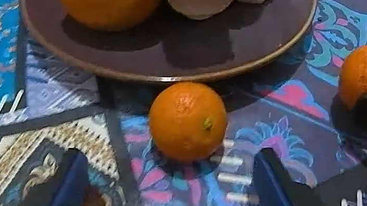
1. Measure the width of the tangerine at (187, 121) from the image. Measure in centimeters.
3.2
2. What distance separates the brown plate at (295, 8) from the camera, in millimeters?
183
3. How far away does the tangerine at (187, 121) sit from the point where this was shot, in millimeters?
122
